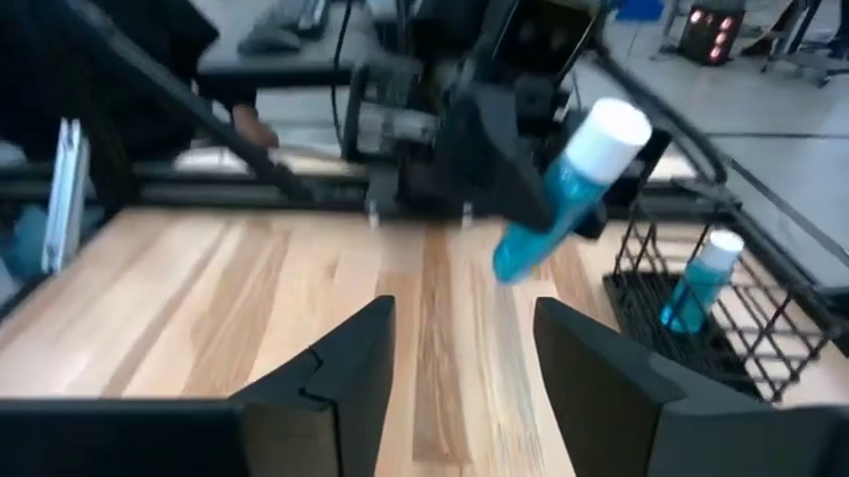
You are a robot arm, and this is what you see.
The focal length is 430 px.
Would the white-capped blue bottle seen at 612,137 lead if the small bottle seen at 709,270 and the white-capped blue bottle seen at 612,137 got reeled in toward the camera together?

yes

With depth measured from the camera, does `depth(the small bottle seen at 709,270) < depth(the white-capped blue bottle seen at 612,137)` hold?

no

